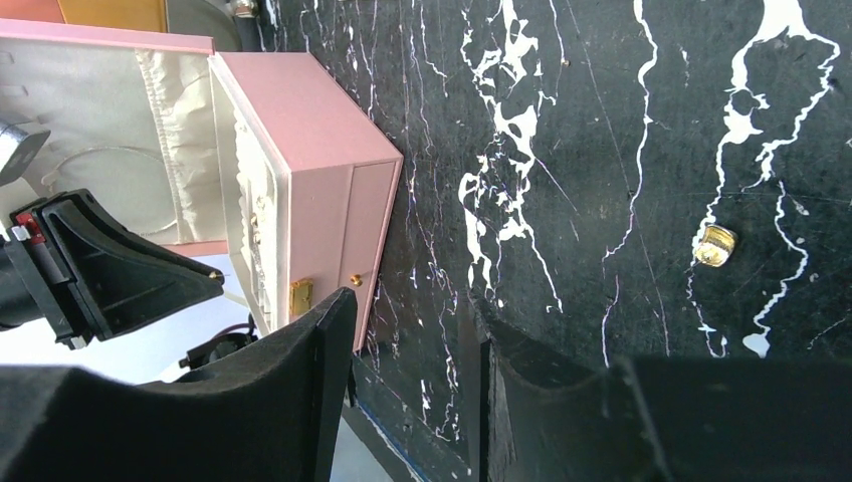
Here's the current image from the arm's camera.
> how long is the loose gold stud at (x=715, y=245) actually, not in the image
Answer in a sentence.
Lengthwise, the loose gold stud at (x=715, y=245) comes in at around 1.3 cm.
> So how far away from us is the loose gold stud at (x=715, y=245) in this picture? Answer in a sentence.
The picture puts the loose gold stud at (x=715, y=245) at a depth of 14.1 cm.
